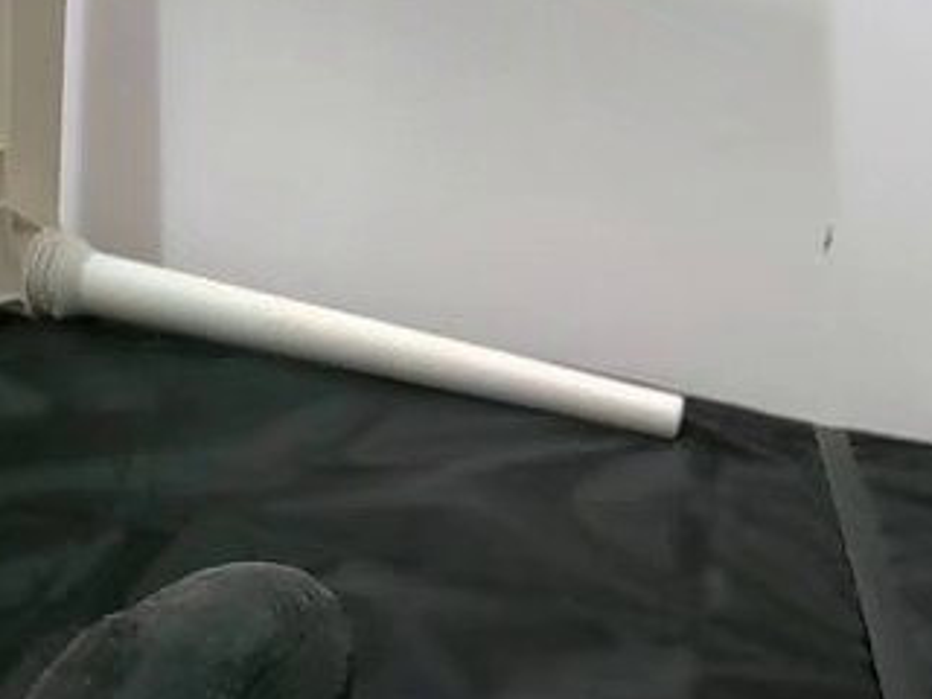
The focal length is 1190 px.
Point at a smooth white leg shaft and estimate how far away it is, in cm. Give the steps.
Pixel: (71, 278)
Opposite edges: (28, 267), (673, 436)
Apparent size = √((673 - 28)² + (436 - 267)²) = 667 px
Real size ≈ 38.4 cm
Depth = focal length · real size / apparent size = 1190 · 38.4 / 667 = 68.5 cm
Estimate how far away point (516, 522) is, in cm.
55.6
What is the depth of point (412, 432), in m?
0.65
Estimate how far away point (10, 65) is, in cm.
63.3
